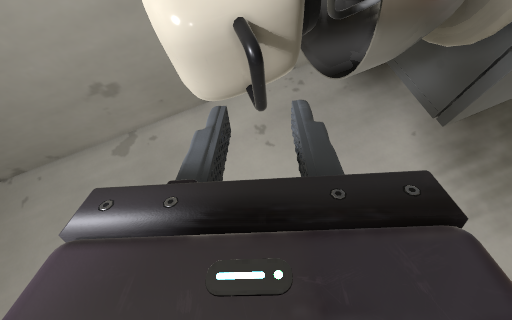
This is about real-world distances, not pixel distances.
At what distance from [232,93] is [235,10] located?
0.258ft

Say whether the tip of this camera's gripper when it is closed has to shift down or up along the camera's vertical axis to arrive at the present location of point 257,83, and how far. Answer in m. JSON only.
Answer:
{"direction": "up", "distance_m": 0.029}

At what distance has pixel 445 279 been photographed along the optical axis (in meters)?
0.05

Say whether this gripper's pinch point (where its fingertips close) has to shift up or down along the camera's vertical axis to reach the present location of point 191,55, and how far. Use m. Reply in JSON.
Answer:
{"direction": "up", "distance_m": 0.051}

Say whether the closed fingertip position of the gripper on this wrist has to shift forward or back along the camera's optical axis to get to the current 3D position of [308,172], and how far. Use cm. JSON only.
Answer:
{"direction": "back", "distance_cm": 6.2}

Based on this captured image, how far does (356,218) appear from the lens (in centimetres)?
6.4

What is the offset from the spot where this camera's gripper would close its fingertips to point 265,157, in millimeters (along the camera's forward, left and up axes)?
(629, -28, -21)

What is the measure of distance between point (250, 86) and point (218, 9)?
7.6 cm

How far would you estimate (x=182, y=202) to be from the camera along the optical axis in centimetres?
7.4

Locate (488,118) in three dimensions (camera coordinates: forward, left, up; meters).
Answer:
(0.768, -0.735, 0.131)

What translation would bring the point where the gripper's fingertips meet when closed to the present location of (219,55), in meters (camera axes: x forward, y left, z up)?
(0.028, 0.031, 0.053)

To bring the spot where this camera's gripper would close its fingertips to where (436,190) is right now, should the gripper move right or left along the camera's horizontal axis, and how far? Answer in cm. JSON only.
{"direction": "right", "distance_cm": 4.9}

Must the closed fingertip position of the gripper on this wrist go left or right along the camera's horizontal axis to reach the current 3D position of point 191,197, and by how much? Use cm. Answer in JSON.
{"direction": "left", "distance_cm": 2.3}

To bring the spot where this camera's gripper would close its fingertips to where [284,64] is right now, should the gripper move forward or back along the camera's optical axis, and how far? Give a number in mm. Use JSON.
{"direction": "forward", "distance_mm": 67}

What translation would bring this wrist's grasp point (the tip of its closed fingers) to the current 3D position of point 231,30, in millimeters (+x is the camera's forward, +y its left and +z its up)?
(14, 20, 65)

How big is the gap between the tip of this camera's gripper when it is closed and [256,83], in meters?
0.04

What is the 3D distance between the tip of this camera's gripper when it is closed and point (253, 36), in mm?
55

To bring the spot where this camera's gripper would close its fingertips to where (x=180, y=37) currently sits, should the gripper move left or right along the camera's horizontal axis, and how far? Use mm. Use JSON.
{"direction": "left", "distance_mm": 57}

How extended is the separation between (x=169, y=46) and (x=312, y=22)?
0.13 m

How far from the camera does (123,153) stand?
847 millimetres
